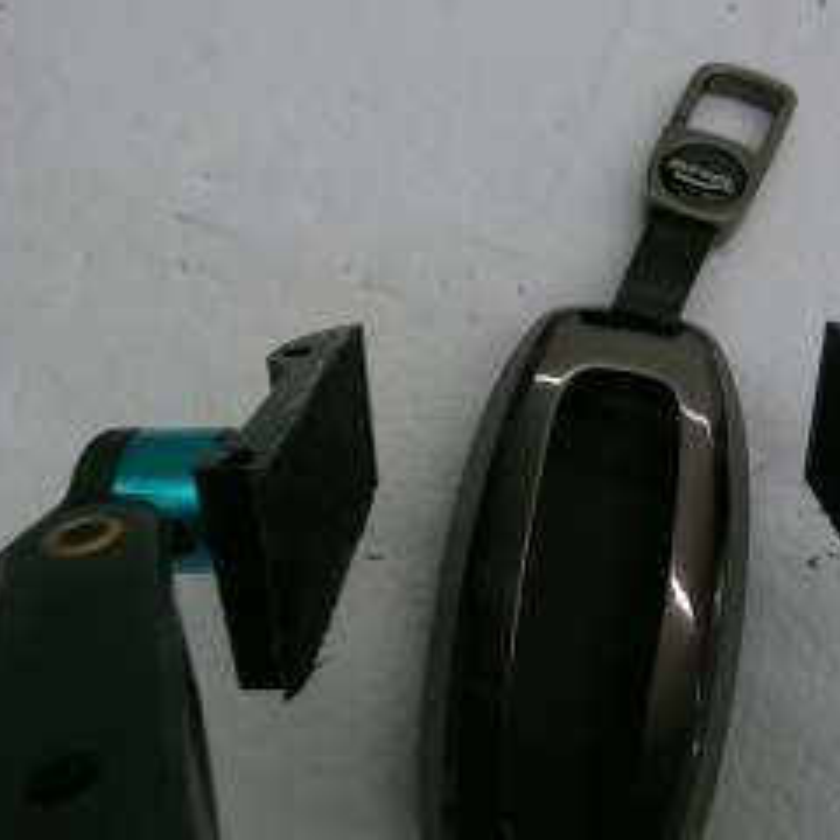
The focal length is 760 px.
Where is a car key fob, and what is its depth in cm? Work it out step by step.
Position in the image: (596, 551)
Edges: (474, 441), (748, 471)
Apparent size = sqrt((748 - 474)^2 + (471 - 441)^2) = 276 px
Real size ≈ 3.8 cm
Depth = focal length * real size / apparent size = 760 * 3.8 / 276 = 10.5 cm
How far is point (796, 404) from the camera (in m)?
0.125
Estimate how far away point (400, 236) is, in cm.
13.7
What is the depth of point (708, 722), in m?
0.092
